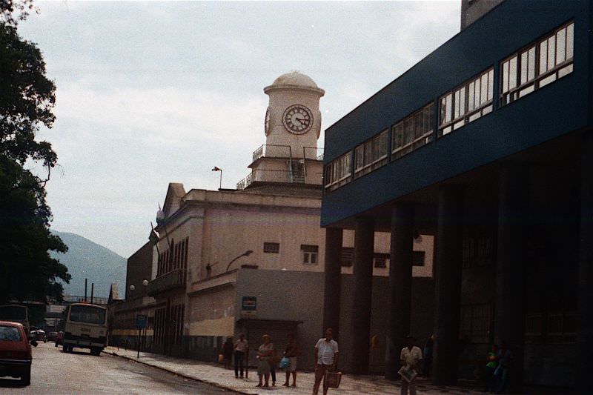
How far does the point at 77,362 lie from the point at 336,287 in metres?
11.7

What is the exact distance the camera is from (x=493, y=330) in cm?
4353

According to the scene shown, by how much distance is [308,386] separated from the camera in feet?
114

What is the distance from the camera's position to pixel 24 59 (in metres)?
52.3

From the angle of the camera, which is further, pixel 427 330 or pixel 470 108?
pixel 427 330

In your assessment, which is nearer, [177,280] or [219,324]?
[219,324]

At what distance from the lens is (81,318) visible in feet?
219

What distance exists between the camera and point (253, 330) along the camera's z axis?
169ft

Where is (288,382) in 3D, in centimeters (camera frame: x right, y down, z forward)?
(-25, 597, 3572)

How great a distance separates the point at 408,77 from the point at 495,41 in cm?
867

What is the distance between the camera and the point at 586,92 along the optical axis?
2534 cm

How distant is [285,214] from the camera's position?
224ft

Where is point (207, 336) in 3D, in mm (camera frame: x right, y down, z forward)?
(-4916, 7734, 61531)

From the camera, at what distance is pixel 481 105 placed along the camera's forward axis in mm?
32750

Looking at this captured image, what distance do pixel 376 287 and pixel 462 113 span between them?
1768 centimetres

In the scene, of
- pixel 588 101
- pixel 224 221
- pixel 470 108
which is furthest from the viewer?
pixel 224 221

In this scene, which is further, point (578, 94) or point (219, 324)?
point (219, 324)

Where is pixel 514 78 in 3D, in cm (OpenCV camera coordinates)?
(596, -324, 3027)

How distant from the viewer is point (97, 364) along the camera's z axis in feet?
152

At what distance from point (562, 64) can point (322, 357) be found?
371 inches

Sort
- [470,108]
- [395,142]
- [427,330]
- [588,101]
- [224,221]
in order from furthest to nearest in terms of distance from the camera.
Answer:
[224,221] > [427,330] > [395,142] > [470,108] > [588,101]

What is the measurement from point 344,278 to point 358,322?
5679 mm

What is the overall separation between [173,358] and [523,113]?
42.7 metres
